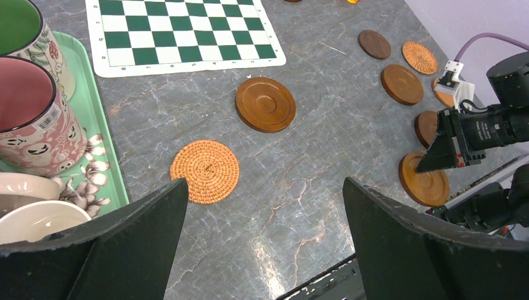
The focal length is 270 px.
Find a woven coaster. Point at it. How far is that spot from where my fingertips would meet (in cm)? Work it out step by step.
Where the fingertips would meet: at (265, 184), depth ≈ 14.9 cm
Woven coaster: at (204, 162), depth ≈ 40.0 cm
Ahead = object depth - fingertip depth = 40.0 - 14.9 = 25.1 cm
Right of the fingertips ≈ -9.3 cm
Down from the fingertips ≈ -0.1 cm
Total distance = sqrt(ahead^2 + right^2 + down^2) = sqrt(25.1^2 + (-9.3)^2 + (-0.1)^2) = 26.8 cm
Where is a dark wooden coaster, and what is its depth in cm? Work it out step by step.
Position in the image: (265, 104)
Edges: (237, 91), (292, 118)
Size in pixels = sqrt((292 - 237)^2 + (118 - 91)^2) = 61 px
Physical size ≈ 10.7 cm
Distance from the camera = focal length * physical size / size in pixels = 270 * 10.7 / 61 = 47.4 cm
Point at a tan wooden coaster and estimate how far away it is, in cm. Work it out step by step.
Position in the image: (427, 185)
Edges: (400, 161), (446, 200)
Size in pixels = sqrt((446 - 400)^2 + (200 - 161)^2) = 60 px
Physical size ≈ 11.2 cm
Distance from the camera = focal length * physical size / size in pixels = 270 * 11.2 / 60 = 50.4 cm
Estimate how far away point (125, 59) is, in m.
0.434
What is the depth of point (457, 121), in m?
0.425
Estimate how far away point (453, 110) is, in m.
0.429
